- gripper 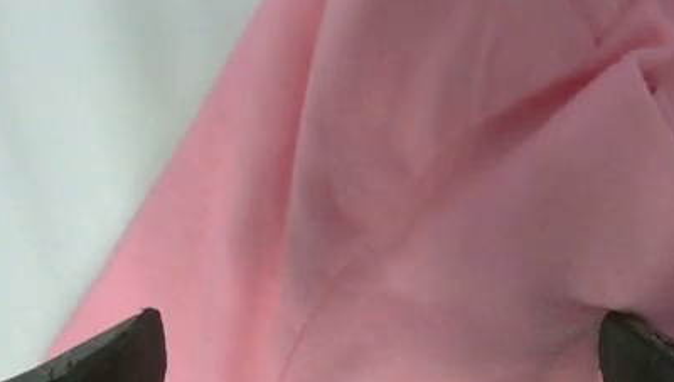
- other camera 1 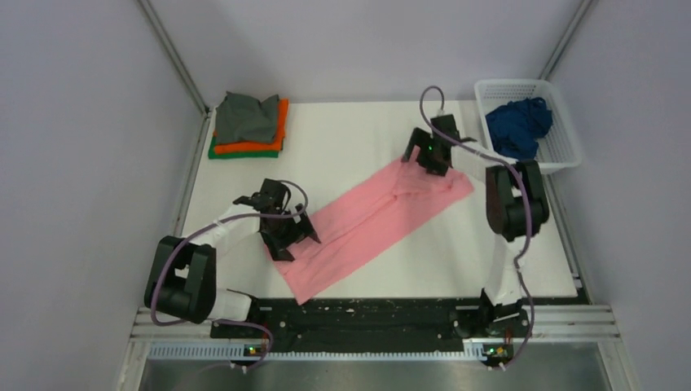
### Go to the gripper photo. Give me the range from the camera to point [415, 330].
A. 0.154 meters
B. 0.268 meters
A

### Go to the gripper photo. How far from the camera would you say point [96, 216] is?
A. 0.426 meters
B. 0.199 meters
B

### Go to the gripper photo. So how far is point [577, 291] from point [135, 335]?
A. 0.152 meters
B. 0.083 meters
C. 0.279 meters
B

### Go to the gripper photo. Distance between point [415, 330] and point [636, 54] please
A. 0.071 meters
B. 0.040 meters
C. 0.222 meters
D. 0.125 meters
A

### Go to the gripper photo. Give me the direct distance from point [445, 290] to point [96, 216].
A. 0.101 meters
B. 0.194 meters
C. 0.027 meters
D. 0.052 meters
A

